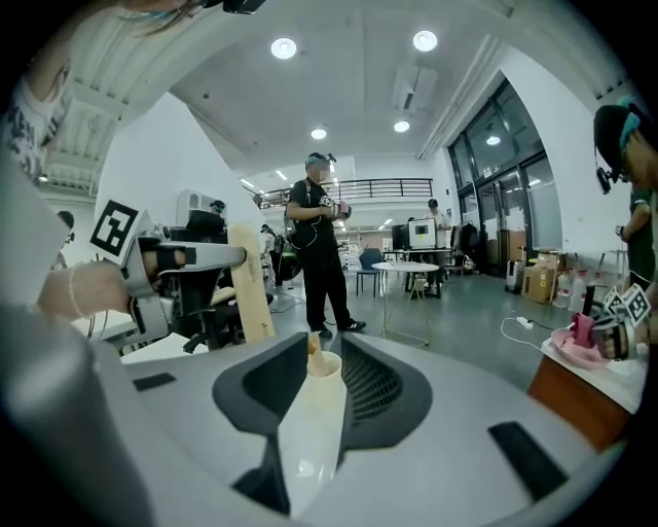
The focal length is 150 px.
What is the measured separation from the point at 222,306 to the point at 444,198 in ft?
20.637

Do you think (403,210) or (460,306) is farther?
(403,210)

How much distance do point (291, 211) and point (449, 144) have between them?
19.716 feet

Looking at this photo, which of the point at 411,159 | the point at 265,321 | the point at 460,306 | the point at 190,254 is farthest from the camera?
the point at 411,159

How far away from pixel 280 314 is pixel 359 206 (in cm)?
510.2

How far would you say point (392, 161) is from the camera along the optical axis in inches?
215.07

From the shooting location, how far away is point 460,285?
2520mm

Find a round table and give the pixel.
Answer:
(408, 271)

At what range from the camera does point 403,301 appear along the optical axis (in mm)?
2116

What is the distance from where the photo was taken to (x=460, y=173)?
366.1cm

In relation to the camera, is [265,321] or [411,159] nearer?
[265,321]

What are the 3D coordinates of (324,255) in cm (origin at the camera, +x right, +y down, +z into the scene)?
(-3.1, -2.9, 125.6)

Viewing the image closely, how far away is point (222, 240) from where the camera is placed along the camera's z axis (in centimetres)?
129.8

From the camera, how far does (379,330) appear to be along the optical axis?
1.397 meters

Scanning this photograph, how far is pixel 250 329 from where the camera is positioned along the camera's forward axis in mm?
202

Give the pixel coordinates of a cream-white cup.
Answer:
(312,437)

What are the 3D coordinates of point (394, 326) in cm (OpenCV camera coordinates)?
(66.9, 68.3, 142.9)

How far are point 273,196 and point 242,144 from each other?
106.12 inches

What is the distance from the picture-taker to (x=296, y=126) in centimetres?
456.5
